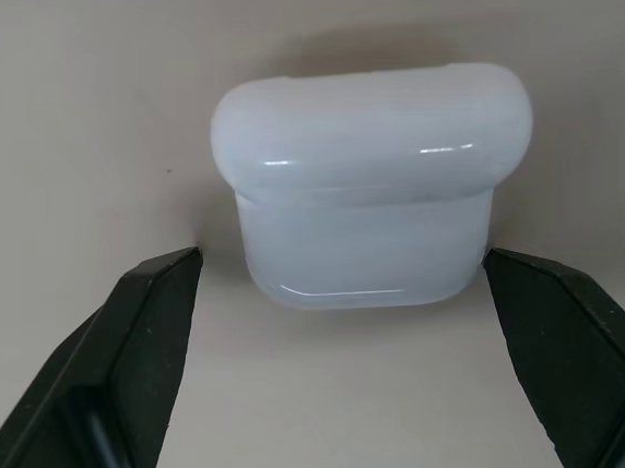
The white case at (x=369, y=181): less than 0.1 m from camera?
yes
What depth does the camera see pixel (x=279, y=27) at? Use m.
about 0.079 m
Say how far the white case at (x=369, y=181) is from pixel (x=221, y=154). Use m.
about 0.024 m
